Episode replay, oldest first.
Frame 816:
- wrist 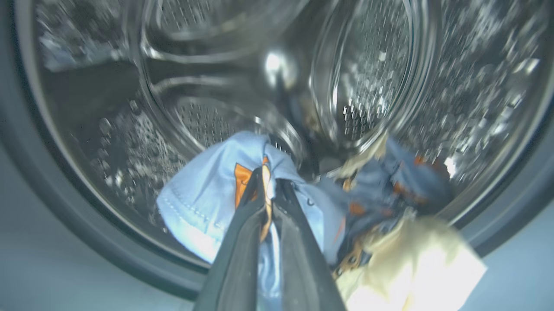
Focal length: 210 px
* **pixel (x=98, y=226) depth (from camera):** 17.8 cm
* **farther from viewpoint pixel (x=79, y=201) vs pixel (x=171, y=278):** Pixel (x=171, y=278)
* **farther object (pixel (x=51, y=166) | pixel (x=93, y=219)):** Pixel (x=93, y=219)
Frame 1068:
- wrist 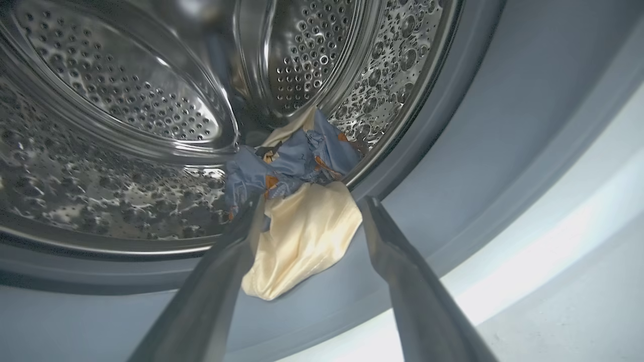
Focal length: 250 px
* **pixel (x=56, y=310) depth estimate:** 13.8 cm
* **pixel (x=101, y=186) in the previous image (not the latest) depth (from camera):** 19.8 cm
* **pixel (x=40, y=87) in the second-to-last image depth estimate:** 14.3 cm
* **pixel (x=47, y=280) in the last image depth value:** 14.1 cm
